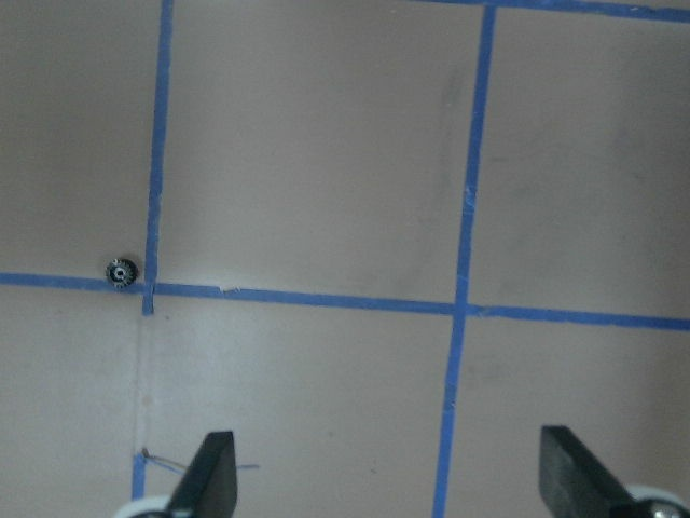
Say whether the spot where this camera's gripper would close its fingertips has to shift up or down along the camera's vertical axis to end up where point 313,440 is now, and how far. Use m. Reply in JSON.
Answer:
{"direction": "down", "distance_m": 0.089}

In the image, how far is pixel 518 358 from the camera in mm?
402

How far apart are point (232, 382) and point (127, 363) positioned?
84 millimetres

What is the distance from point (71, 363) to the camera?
39.9 centimetres

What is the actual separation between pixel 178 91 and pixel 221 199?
0.283 feet

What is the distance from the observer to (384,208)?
0.389 m

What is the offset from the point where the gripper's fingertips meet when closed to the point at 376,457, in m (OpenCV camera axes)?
(0.013, 0.103, 0.250)

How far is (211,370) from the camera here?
40.1 cm

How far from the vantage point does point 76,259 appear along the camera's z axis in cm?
39.1

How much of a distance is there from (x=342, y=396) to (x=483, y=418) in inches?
4.58

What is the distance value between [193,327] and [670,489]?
415mm

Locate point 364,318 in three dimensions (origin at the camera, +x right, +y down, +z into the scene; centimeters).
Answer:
(1.5, 4.6, 39.8)

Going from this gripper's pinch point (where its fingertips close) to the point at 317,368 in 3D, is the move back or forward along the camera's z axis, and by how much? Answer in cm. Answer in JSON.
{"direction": "forward", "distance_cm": 24.1}

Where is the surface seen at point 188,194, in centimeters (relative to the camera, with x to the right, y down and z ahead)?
(-12.2, -5.1, 38.7)

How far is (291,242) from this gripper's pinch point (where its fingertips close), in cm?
24.8

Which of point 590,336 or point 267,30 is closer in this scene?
point 267,30

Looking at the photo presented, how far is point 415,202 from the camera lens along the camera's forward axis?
0.388 metres

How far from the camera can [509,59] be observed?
37.7cm

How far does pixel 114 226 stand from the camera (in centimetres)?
38.9

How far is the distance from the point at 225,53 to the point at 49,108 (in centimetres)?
14.1

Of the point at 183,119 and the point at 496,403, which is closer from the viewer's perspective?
the point at 183,119

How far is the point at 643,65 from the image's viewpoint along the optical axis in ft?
1.238

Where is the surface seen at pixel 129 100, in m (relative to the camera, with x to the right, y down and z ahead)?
(-0.164, -0.121, 0.378)

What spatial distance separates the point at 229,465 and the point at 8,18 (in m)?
0.399
